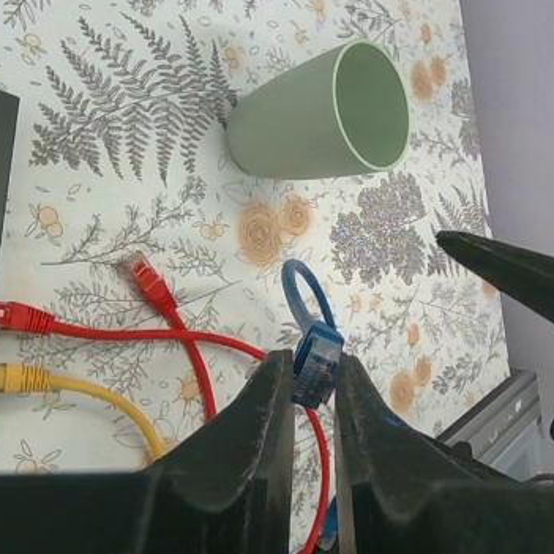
Should the camera pan left to bring the red plug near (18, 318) to the centre of the shot? Answer in JSON.

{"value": "yes"}

When handing tools across in bottom-to-top image order, which of the green cup or the red plug passes over first? Answer in JSON.

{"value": "the red plug"}

Sweeping a sheet leftward across the whole view, which ends up covered first: the green cup or the red plug? Answer in JSON.

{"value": "the green cup"}

In standard image coordinates, where y grows downward, which of the green cup or the red plug has the smaller y value? Answer in JSON.

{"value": "the green cup"}

